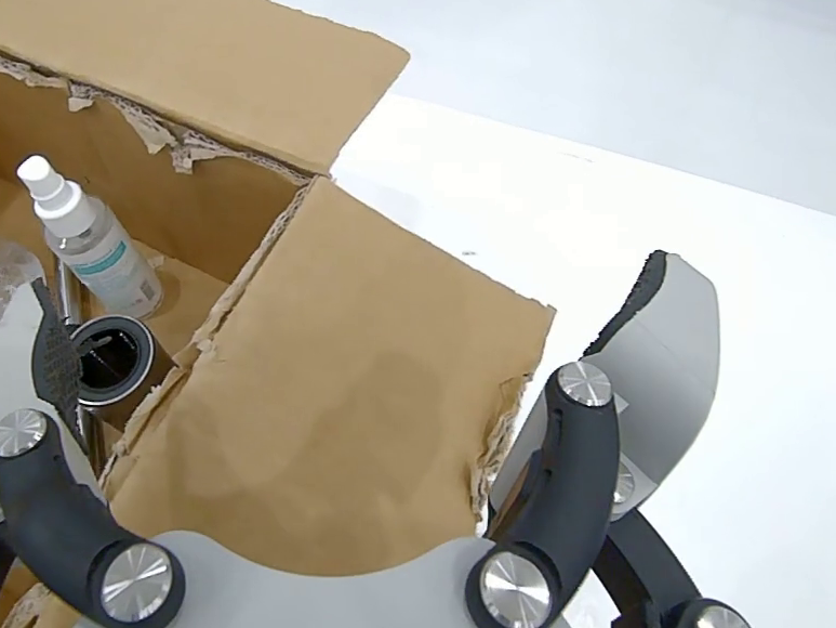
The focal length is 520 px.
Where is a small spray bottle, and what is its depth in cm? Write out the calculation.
Location: (89, 244)
Edges: (59, 258), (115, 216)
Apparent size = √((115 - 59)² + (258 - 216)²) = 70 px
Physical size ≈ 3.9 cm
Depth = focal length · physical size / apparent size = 520 · 3.9 / 70 = 29.0 cm
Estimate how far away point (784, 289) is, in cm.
39.3
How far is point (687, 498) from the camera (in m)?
0.314
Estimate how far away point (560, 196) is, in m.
0.436
